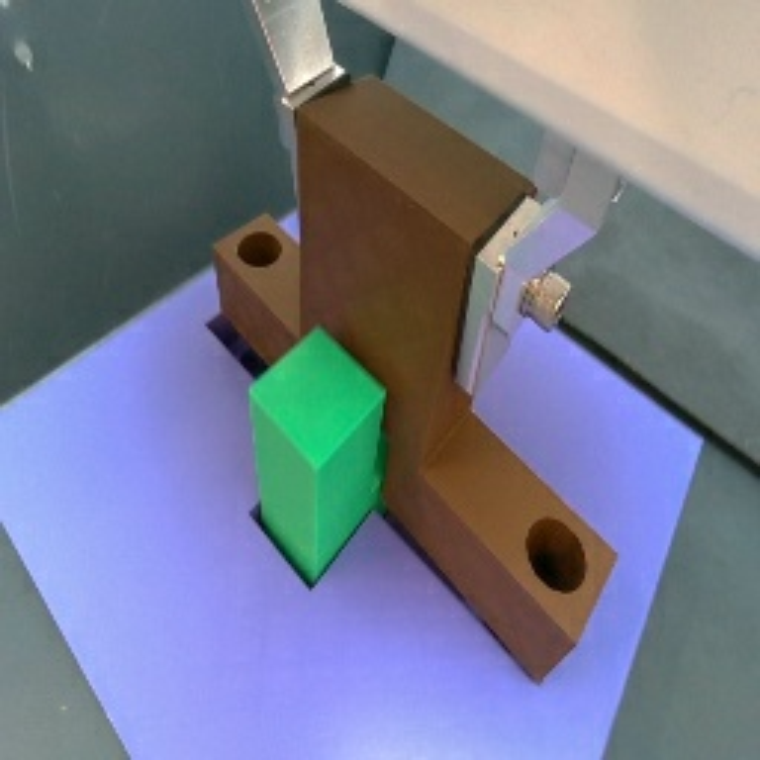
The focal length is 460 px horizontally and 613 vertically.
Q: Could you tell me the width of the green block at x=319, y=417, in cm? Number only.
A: 3.9
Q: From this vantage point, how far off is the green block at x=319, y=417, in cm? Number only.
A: 13.6
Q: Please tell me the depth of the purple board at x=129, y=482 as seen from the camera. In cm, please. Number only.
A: 17.7
